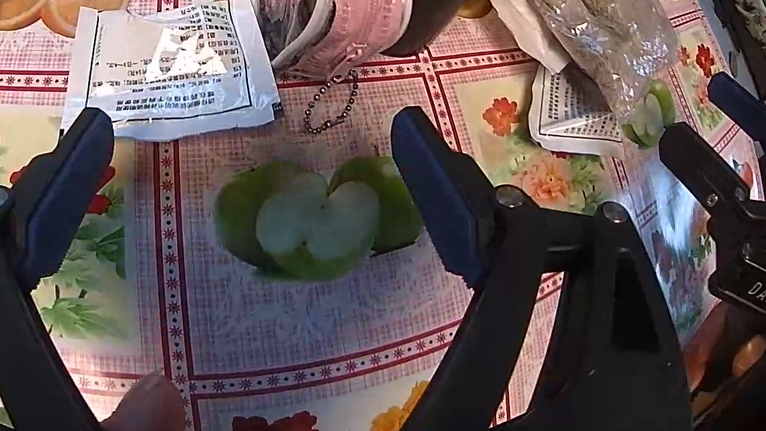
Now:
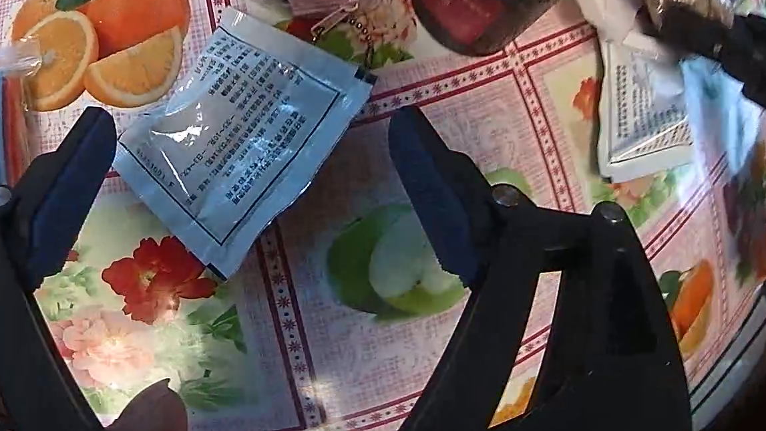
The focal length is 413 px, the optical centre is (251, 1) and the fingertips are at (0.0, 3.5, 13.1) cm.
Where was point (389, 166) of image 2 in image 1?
[289, 130]
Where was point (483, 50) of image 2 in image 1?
[395, 50]
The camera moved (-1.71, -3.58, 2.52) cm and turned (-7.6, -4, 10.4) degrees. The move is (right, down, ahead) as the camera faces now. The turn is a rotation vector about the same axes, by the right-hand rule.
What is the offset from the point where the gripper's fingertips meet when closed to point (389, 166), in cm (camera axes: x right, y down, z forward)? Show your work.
Match in image 1: (289, 130)
Lens distortion: too large to triangulate
Depth by eye ≈ 13.7 cm
Right of the camera ≈ 5.1 cm
Down from the camera ≈ 6.1 cm
Offset = (right, down, depth) − fingertips = (5.1, 6.1, 13.7) − (0.0, 3.5, 13.1) = (5.1, 2.6, 0.6) cm
Between the fingers? no
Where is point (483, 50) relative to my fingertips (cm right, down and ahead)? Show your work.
Match in image 1: (395, 50)
Lens distortion: too large to triangulate
Depth by eye ≈ 15.0 cm
Right of the camera ≈ 9.6 cm
Down from the camera ≈ 2.0 cm
Offset = (right, down, depth) − fingertips = (9.6, 2.0, 15.0) − (0.0, 3.5, 13.1) = (9.6, -1.5, 1.9) cm
Between the fingers? no
